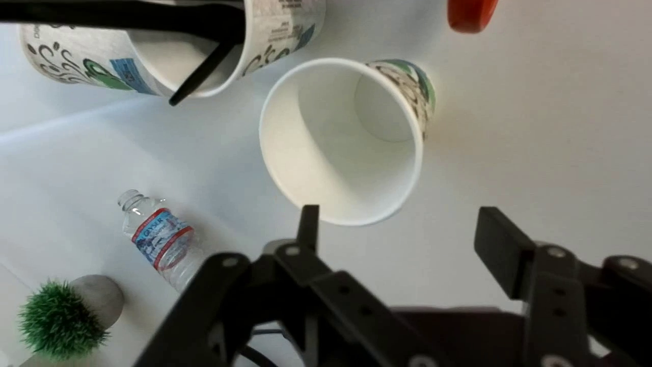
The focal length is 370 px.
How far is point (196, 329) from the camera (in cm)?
8.6
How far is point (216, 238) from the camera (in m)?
0.43
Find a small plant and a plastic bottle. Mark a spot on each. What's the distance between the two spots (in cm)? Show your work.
Small plant: at (64, 321), depth ≈ 49.4 cm
Plastic bottle: at (160, 236), depth ≈ 38.6 cm
Offset across the image ≈ 21.6 cm
Depth offset = 49.4 − 38.6 = 10.8 cm
Total distance = √(offset across the image² + depth offset²) = √(21.6² + 10.8²) = 24.1 cm
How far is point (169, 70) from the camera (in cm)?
21.2
